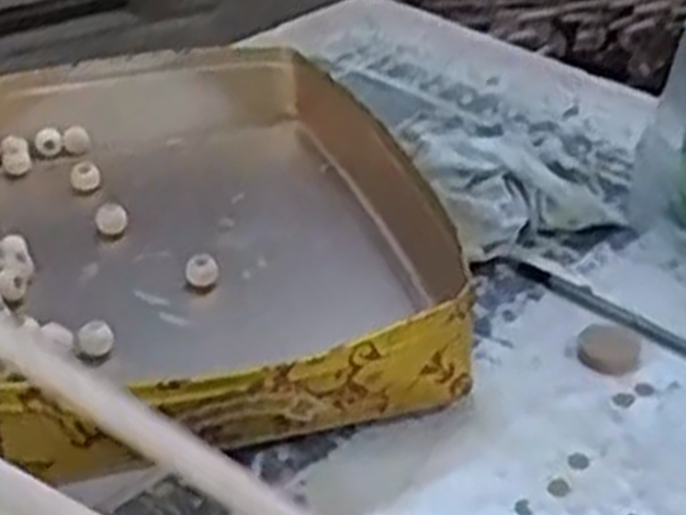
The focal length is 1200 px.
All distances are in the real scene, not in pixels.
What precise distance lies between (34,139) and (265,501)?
57.0 centimetres

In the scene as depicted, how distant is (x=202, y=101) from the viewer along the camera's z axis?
88.5cm

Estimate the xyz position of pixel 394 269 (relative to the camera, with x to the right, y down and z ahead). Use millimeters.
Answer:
(31, 7, 740)

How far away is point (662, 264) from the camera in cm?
77.1

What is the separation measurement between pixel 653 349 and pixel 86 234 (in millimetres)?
353

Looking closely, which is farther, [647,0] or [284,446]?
[647,0]

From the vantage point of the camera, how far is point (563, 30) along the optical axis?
1.438 meters

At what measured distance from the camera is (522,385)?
0.674 meters

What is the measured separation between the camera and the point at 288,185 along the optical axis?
32.53 inches

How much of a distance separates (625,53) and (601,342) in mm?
788

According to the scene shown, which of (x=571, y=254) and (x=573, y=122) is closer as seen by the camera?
(x=571, y=254)

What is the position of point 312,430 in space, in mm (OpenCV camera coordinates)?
(-16, 90, 626)

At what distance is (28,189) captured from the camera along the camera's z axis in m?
0.809

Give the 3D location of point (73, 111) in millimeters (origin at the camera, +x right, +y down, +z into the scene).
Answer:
(-194, -106, 859)

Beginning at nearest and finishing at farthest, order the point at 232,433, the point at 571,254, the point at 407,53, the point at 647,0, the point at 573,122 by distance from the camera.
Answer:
the point at 232,433 < the point at 571,254 < the point at 573,122 < the point at 407,53 < the point at 647,0

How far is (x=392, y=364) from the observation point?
1.970ft

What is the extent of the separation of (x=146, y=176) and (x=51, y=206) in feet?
0.221

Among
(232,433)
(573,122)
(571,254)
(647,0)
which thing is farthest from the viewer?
(647,0)

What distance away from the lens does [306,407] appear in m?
0.601

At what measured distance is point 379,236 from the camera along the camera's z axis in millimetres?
769

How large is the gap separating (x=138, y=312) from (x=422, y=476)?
0.626 feet

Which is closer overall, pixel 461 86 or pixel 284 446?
pixel 284 446

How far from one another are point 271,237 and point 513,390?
0.191 metres
